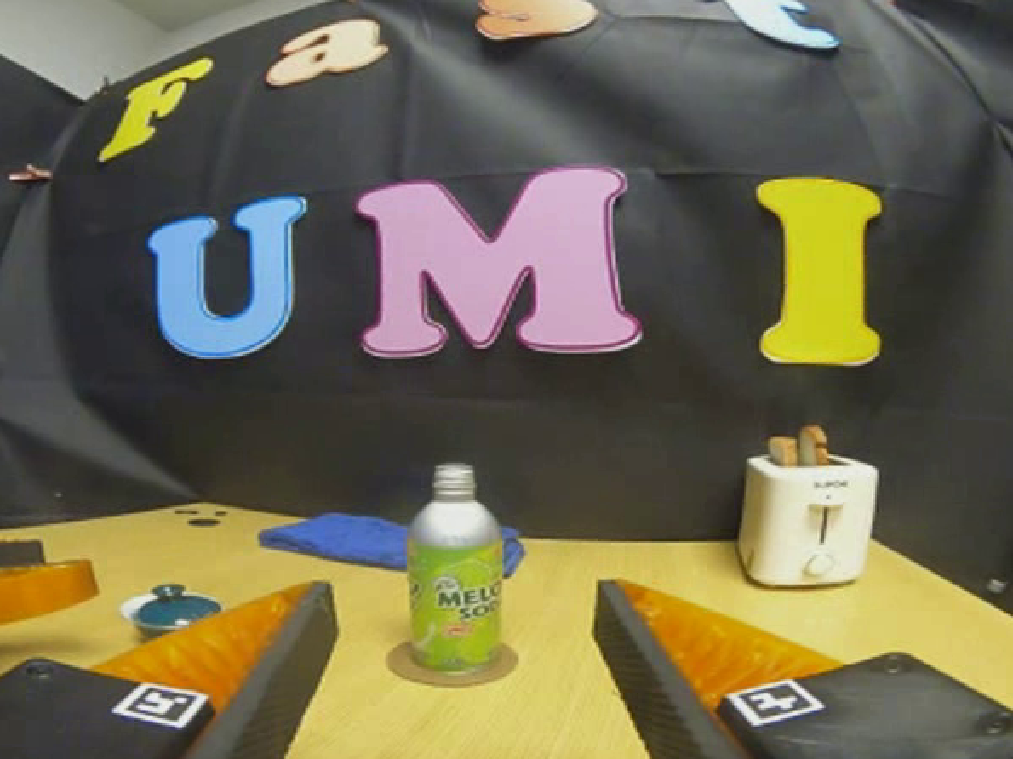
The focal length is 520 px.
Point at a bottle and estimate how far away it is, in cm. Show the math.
Pixel: (457, 543)
Endpoints: (407, 568), (503, 568)
Apparent size = 503 - 407 = 96 px
Actual size ≈ 6.6 cm
Distance = focal length * actual size / apparent size = 520 * 6.6 / 96 = 35.8 cm
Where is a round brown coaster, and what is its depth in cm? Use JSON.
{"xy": [496, 671], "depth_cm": 35.8}
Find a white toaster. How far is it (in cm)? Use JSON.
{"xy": [806, 501], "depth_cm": 43.0}
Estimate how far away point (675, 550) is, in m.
0.62
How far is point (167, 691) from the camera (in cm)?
6.9
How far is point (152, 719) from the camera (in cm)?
5.9
